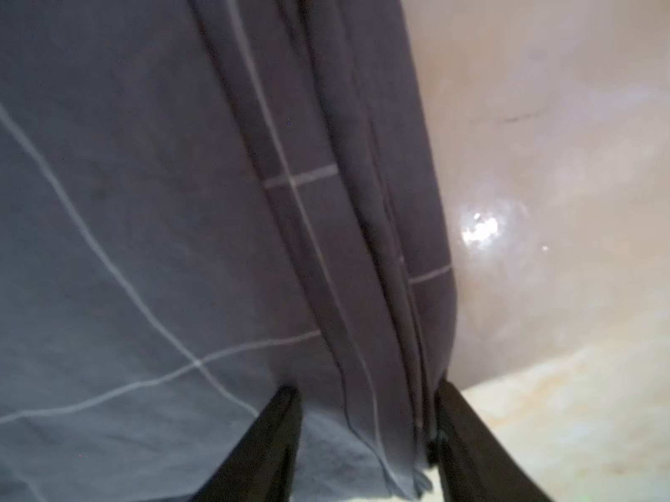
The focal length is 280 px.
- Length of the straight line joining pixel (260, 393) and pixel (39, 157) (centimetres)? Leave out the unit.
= 7.8
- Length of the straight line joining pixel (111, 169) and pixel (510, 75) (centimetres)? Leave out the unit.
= 9.2
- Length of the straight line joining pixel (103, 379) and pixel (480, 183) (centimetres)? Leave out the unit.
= 12.1
